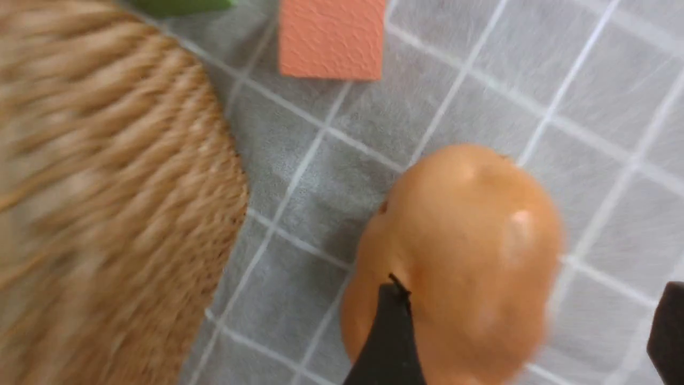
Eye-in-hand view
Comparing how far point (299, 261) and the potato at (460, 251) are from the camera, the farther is point (299, 261).
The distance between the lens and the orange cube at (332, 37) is 0.156 m.
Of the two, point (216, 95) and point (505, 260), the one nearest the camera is point (505, 260).
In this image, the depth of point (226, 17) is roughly 0.197 m.
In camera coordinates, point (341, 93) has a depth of 0.195 m.
